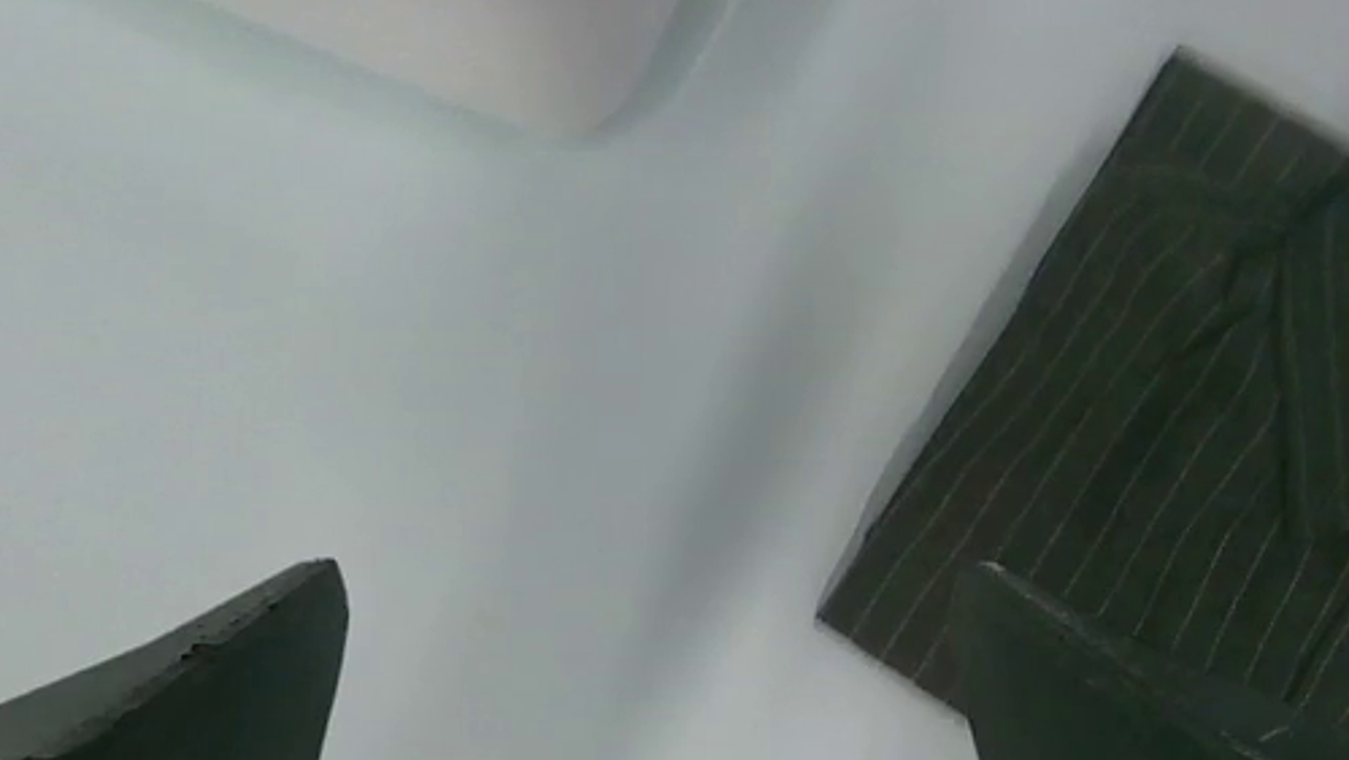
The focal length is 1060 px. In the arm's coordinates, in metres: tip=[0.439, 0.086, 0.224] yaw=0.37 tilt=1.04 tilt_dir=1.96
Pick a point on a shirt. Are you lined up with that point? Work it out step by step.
Shirt: pixel (1220, 425)
Spot straight below the gripper: (674, 608)
Gap right in the image ≈ 0.173 m
Gap up in the image ≈ 0.056 m
Image right, in the arm's axes = (cos(yaw), sin(yaw)) = (cos(0.37), sin(0.37)) = (0.932, 0.362)
Image up, in the arm's axes = (-sin(yaw), cos(yaw)) = (-0.362, 0.932)
Move = gap right · image right + gap up · image up = 0.173 · (0.932, 0.362) + 0.056 · (-0.362, 0.932) = (0.141, 0.115) m
New position = tip + move = (0.439, 0.086) + (0.141, 0.115) = (0.580, 0.201) m
Distance to move = √(0.141² + 0.115²) = 0.182 m
Lined up (within 0.02 m)? 0.182 ≥ 0.02, so no
